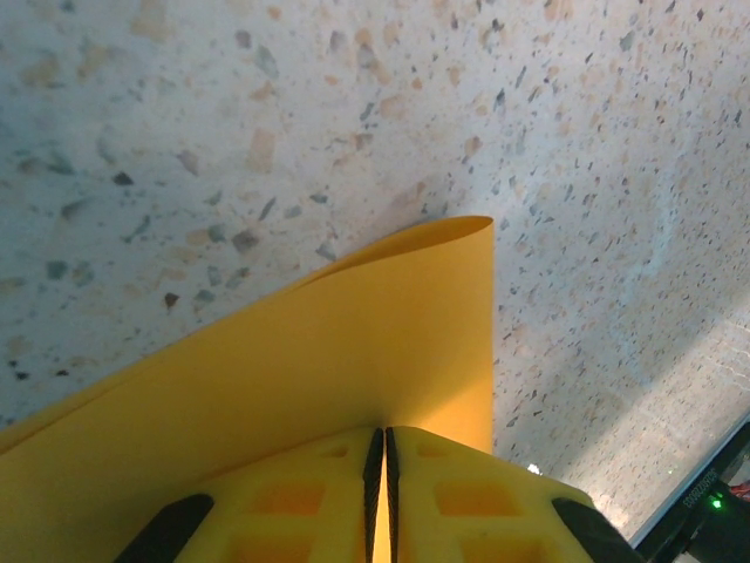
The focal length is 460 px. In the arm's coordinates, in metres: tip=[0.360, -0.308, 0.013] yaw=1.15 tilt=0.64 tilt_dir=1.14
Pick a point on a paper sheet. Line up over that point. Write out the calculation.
Paper sheet: pixel (379, 339)
Spot straight below the gripper: (377, 444)
Gap right in the picture ~ -0.001 m
Gap up in the picture ~ 0.028 m
Picture right, in the arm's axes = (cos(yaw), sin(yaw)) = (cos(1.15), sin(1.15)) = (0.408, 0.913)
Picture up, in the arm's axes = (-sin(yaw), cos(yaw)) = (-0.913, 0.408)
Move = gap right * picture right + gap up * picture up = -0.001 * (0.408, 0.913) + 0.028 * (-0.913, 0.408) = (-0.026, 0.011) m
New position = tip + move = (0.360, -0.308) + (-0.026, 0.011) = (0.334, -0.297) m
Length of the move = sqrt((-0.026)**2 + 0.011**2) = 0.028 m
Lined up before moving (within 0.02 m)? 0.028 >= 0.02, so no
